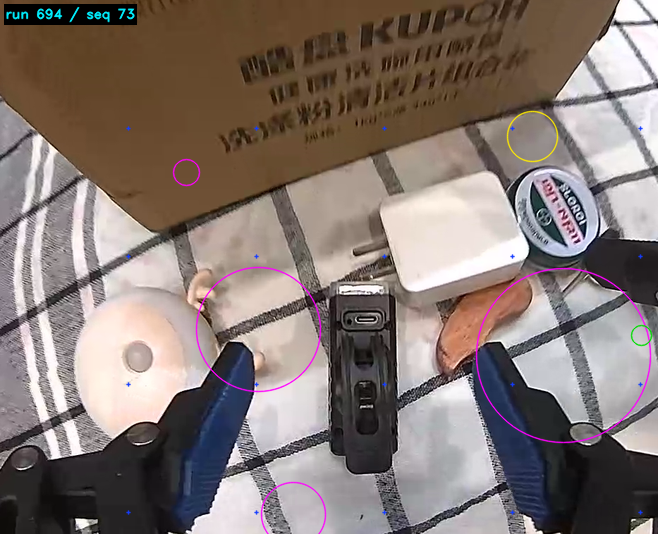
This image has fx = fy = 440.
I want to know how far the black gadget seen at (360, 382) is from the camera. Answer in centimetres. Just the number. 14.0
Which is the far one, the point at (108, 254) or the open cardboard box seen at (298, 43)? point at (108, 254)
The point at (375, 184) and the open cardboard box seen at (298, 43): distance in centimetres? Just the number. 9.9
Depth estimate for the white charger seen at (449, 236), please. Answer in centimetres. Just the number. 16.7
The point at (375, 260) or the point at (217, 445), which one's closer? point at (217, 445)
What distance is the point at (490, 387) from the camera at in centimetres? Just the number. 9.8
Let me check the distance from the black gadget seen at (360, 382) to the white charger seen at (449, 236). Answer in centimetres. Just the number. 6.8
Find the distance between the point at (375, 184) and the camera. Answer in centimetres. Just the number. 20.4
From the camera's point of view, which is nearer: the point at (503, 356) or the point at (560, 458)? point at (560, 458)
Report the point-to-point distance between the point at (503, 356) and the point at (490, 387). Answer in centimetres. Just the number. 0.9
